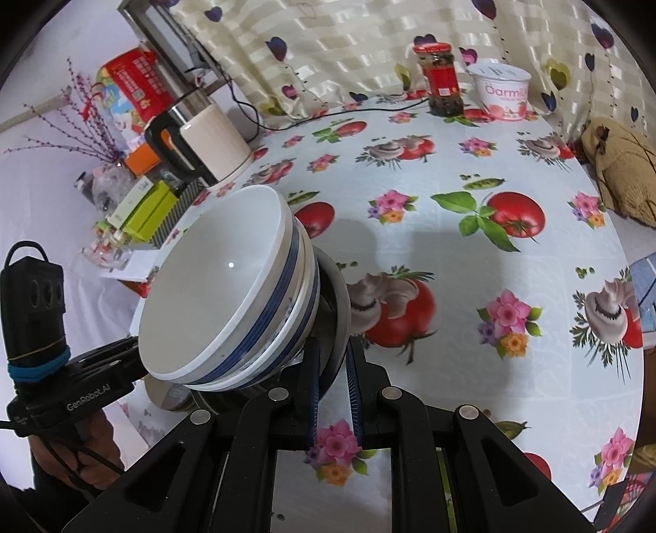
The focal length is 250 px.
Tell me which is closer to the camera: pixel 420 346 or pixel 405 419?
pixel 405 419

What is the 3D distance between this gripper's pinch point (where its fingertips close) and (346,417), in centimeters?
8.7

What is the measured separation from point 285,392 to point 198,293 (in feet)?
0.370

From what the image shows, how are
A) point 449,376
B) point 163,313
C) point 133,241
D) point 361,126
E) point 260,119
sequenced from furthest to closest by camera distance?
point 133,241
point 260,119
point 361,126
point 449,376
point 163,313

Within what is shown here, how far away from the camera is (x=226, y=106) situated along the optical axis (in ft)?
1.782

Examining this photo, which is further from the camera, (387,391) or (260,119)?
(260,119)

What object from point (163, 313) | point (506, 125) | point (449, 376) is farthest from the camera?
point (506, 125)

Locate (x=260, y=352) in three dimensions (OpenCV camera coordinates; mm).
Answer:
(-29, 32, 102)

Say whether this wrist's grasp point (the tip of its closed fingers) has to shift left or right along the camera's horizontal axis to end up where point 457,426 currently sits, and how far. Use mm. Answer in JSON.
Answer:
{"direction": "right", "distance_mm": 39}

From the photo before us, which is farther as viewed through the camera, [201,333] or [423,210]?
[423,210]

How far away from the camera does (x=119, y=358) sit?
10.6 centimetres

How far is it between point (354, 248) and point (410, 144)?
0.207 metres

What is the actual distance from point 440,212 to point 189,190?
0.603 meters

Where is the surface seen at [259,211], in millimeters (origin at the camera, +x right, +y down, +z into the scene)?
(-40, -40, 141)

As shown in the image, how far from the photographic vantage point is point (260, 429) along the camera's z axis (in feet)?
0.201

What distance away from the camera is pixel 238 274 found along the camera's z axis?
16.6 centimetres

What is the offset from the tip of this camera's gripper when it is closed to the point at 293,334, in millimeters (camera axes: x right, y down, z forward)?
(-16, -12, -19)

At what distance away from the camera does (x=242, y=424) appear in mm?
62

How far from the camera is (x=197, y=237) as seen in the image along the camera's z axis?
15.9cm

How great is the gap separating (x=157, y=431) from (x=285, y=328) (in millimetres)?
313

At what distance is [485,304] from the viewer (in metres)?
0.175

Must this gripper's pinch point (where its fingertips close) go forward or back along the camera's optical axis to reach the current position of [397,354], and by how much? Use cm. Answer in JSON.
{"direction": "forward", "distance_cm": 5.9}

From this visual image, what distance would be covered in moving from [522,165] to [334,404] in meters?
0.346

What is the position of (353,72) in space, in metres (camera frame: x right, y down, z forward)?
(0.056, -0.447, 0.409)

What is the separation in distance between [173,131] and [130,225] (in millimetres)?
251

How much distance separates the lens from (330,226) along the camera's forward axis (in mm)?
294

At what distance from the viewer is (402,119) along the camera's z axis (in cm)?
38.0
